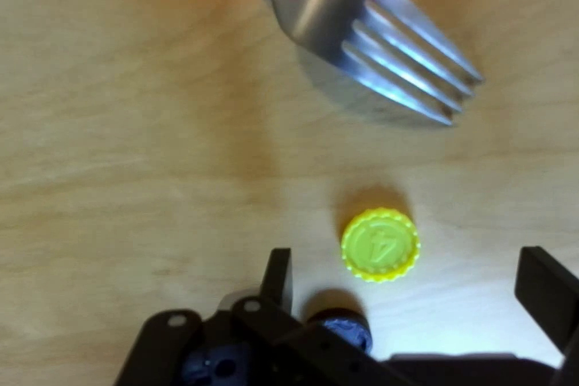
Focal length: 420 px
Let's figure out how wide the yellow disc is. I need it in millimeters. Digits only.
32
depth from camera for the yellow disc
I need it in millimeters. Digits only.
168
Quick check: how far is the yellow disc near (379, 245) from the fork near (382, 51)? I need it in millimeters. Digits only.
74
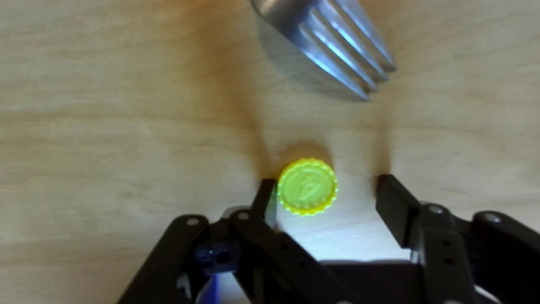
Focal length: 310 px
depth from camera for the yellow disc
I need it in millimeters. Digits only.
158
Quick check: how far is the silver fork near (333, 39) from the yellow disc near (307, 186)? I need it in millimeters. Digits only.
71
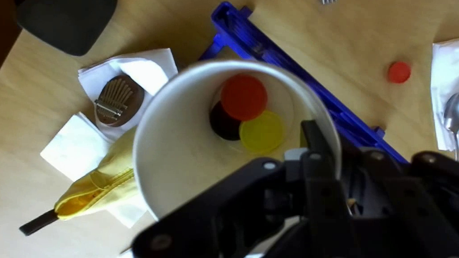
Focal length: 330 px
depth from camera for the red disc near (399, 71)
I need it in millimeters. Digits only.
476
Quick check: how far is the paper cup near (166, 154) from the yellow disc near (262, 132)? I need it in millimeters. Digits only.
68
